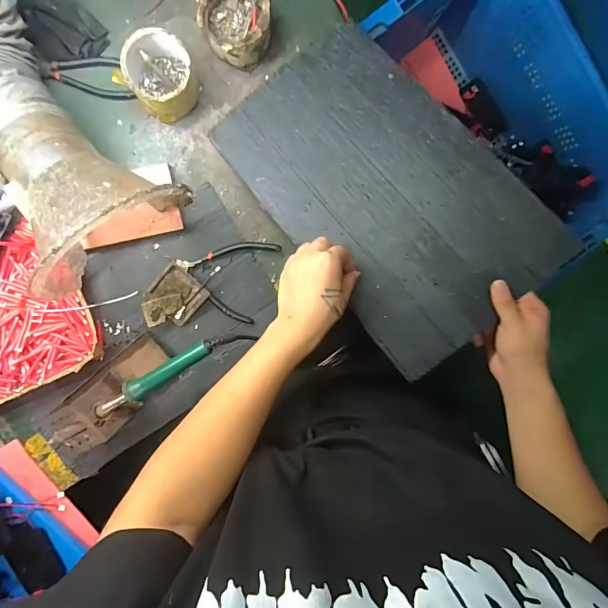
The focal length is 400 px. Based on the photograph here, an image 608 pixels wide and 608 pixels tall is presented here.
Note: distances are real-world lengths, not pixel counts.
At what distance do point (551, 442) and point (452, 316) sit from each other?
16.6 cm

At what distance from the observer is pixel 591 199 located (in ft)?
2.752

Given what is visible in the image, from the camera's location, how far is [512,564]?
260 millimetres

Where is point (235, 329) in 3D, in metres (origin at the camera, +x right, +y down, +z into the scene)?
(-0.102, 0.038, 0.596)

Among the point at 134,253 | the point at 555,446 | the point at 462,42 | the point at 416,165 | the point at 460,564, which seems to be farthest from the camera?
the point at 462,42

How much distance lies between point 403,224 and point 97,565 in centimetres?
45.9

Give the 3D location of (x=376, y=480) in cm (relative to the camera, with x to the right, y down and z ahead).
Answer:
(6.4, 15.5, 35.0)

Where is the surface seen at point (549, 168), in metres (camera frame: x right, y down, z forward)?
(0.560, -0.310, 0.909)

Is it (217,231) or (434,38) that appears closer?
(217,231)

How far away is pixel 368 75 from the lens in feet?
1.760

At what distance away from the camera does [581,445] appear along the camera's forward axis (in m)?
2.131

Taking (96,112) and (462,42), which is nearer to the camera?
(96,112)

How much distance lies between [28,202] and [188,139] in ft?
0.722

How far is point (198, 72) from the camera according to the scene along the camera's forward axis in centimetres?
55.0

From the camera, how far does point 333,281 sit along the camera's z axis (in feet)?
1.438

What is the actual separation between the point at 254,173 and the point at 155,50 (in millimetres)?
187

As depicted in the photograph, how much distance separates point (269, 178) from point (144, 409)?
39.1 cm

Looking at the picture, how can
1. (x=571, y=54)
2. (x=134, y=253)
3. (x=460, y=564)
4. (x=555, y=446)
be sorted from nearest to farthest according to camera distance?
(x=460, y=564), (x=555, y=446), (x=134, y=253), (x=571, y=54)

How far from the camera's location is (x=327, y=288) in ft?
1.422

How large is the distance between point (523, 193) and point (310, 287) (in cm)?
27.9

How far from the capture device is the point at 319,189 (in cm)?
54.0

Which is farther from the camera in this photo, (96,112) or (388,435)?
(96,112)

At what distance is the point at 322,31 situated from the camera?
548 mm
